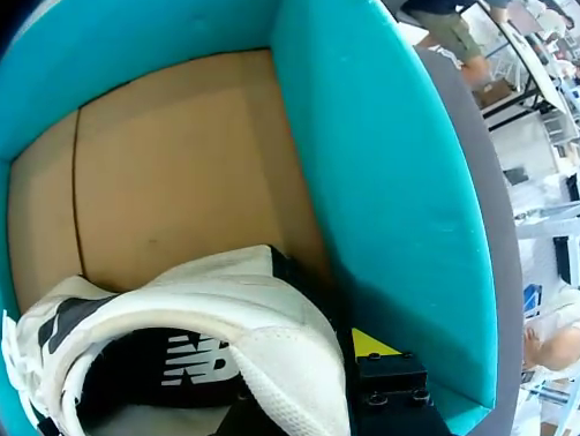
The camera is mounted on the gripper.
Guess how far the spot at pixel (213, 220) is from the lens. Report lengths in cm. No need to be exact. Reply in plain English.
18 centimeters, roughly.
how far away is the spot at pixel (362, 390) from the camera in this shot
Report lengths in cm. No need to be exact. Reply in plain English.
I'd estimate 6 centimeters.
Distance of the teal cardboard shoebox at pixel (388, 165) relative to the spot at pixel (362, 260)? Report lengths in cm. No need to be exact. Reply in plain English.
It comes to 6 centimeters.
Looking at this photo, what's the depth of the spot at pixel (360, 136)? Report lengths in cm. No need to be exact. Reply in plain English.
It's 11 centimeters away.
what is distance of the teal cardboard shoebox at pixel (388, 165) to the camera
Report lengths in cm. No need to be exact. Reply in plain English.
The depth is 9 centimeters.
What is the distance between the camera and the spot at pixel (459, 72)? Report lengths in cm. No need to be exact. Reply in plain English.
The depth is 28 centimeters.
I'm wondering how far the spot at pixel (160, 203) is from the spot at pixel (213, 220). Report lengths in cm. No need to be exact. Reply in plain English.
Around 5 centimeters, point to point.
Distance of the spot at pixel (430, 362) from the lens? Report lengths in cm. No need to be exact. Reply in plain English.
Estimated at 9 centimeters.
